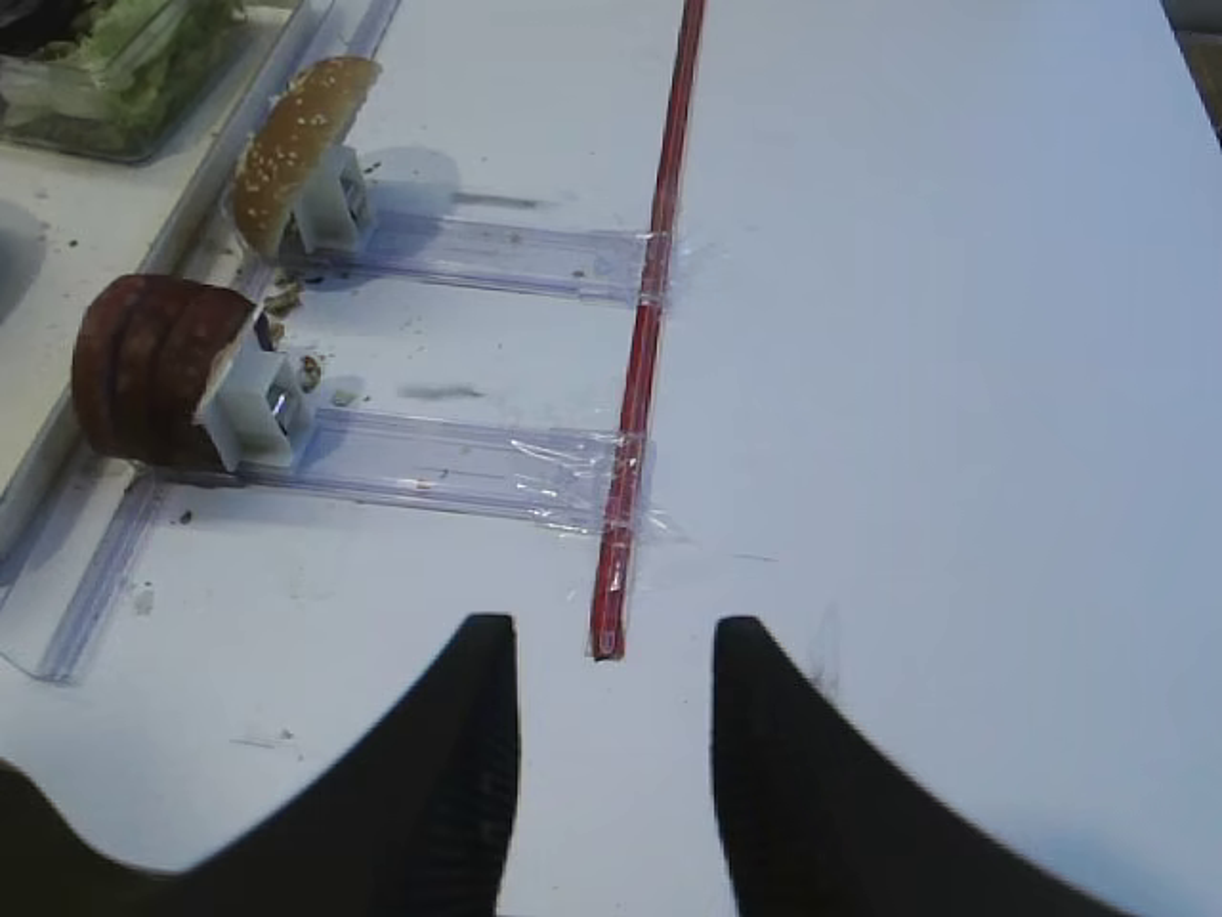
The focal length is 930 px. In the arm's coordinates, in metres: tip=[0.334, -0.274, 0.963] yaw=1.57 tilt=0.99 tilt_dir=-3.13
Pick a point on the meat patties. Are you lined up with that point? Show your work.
Meat patties: at (144, 363)
Spot straight below the gripper: (621, 903)
Error right in the image ≈ -0.146 m
Error up in the image ≈ 0.142 m
Image right, in the arm's axes = (cos(yaw), sin(yaw)) = (cos(1.57), sin(1.57)) = (0.001, 1.000)
Image up, in the arm's axes = (-sin(yaw), cos(yaw)) = (-1.000, 0.001)
Move = error right * image right + error up * image up = -0.146 * (0.001, 1.000) + 0.142 * (-1.000, 0.001) = (-0.142, -0.146) m
New position = tip + move = (0.334, -0.274) + (-0.142, -0.146) = (0.192, -0.420) m
Length of the move = sqrt((-0.142)^2 + (-0.146)^2) = 0.204 m
Lined up (within 0.02 m)? 0.204 >= 0.02, so no
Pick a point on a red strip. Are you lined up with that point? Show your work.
Red strip: at (638, 363)
Spot straight below the gripper: (621, 903)
Error right in the image ≈ 0.008 m
Error up in the image ≈ 0.191 m
Image right, in the arm's axes = (cos(yaw), sin(yaw)) = (cos(1.57), sin(1.57)) = (0.001, 1.000)
Image up, in the arm's axes = (-sin(yaw), cos(yaw)) = (-1.000, 0.001)
Move = error right * image right + error up * image up = 0.008 * (0.001, 1.000) + 0.191 * (-1.000, 0.001) = (-0.191, 0.008) m
New position = tip + move = (0.334, -0.274) + (-0.191, 0.008) = (0.143, -0.266) m
Length of the move = sqrt((-0.191)^2 + 0.008^2) = 0.191 m
Lined up (within 0.02 m)? 0.191 >= 0.02, so no
